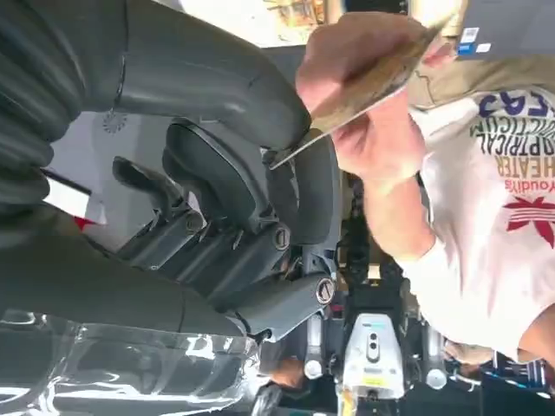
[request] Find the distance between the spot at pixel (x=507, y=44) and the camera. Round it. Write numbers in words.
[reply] forty-eight centimetres
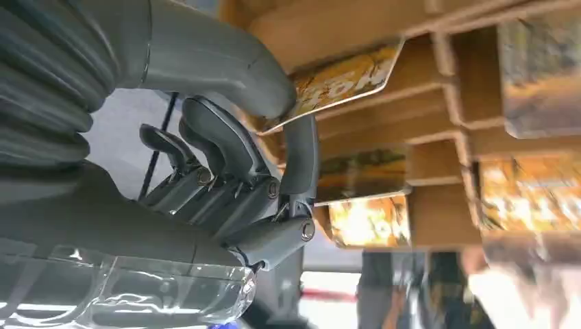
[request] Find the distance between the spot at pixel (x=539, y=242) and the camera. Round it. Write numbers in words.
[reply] fourteen centimetres
